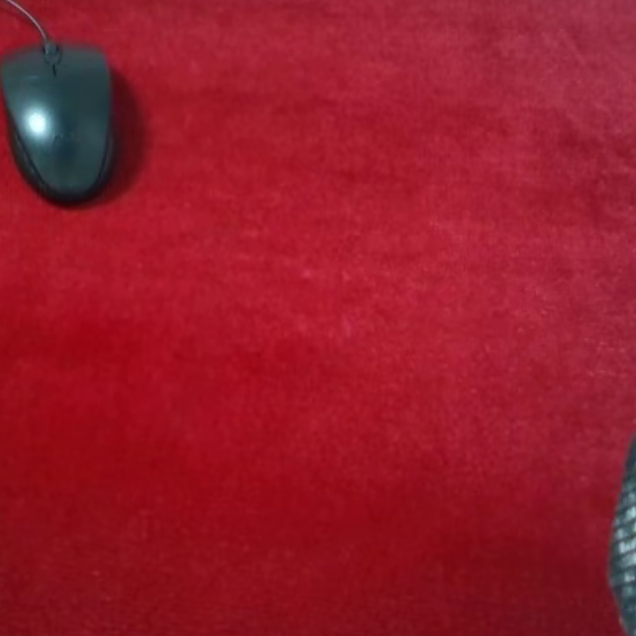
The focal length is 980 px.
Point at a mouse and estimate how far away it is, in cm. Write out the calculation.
Position in the image: (57, 84)
Opposite edges: (9, 131), (111, 115)
Size in the image = sqrt((111 - 9)^2 + (131 - 115)^2) = 103 px
Physical size: about 5.0 cm
Distance from the camera = focal length * physical size / size in the image = 980 * 5.0 / 103 = 47.6 cm
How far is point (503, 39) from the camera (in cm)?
58.4
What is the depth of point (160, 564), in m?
0.368
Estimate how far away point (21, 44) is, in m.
0.565
